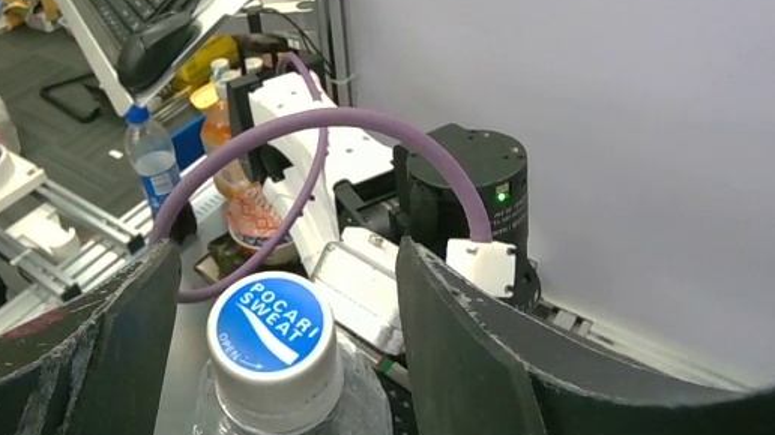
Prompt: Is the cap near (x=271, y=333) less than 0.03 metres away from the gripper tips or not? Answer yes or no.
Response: yes

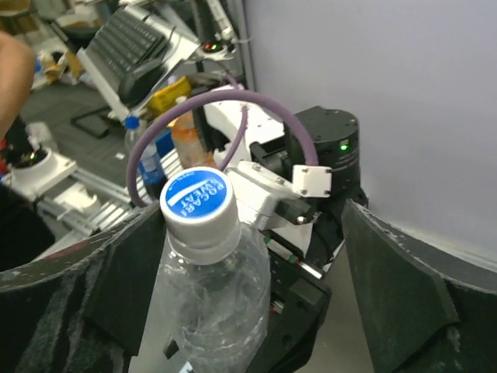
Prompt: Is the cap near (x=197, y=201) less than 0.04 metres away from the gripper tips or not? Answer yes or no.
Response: yes

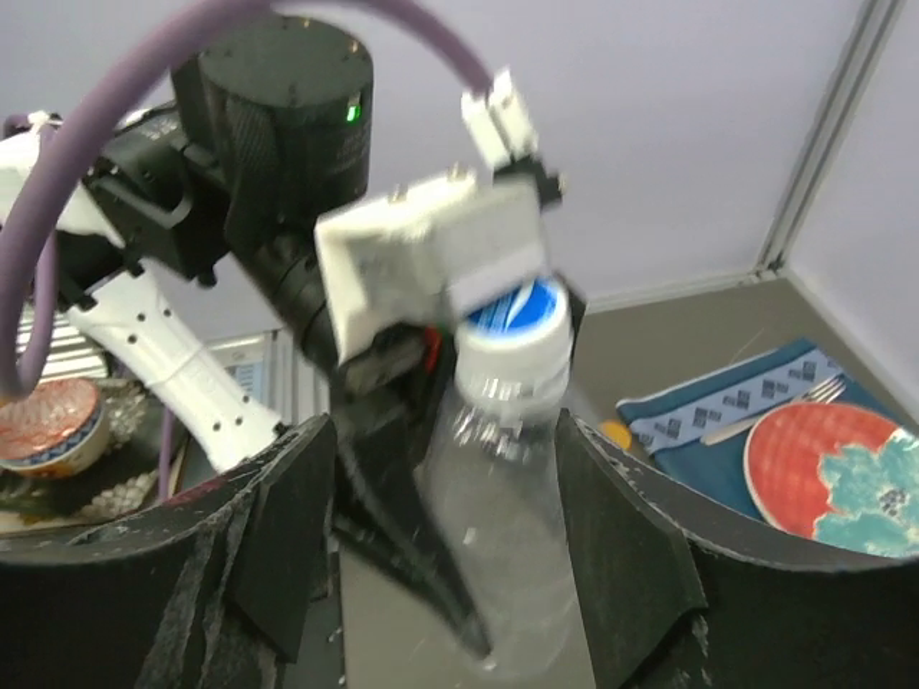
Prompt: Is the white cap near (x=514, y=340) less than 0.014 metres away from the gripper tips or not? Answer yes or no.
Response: no

